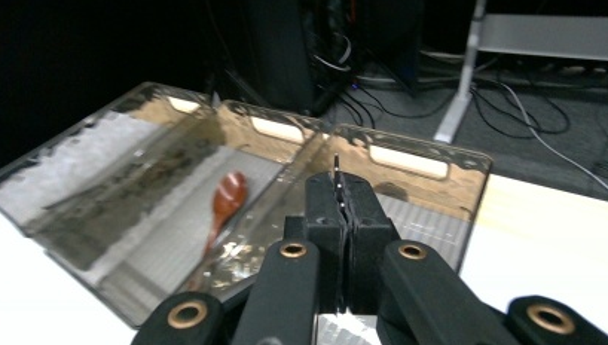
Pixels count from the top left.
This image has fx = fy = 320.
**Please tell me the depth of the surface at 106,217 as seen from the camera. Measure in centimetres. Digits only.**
35.0

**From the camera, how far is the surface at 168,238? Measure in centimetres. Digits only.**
37.4

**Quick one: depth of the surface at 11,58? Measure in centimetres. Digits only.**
76.1

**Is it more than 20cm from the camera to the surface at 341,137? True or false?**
true

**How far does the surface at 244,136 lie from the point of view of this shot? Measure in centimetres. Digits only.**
45.7

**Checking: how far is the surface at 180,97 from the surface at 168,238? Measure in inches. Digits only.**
9.0

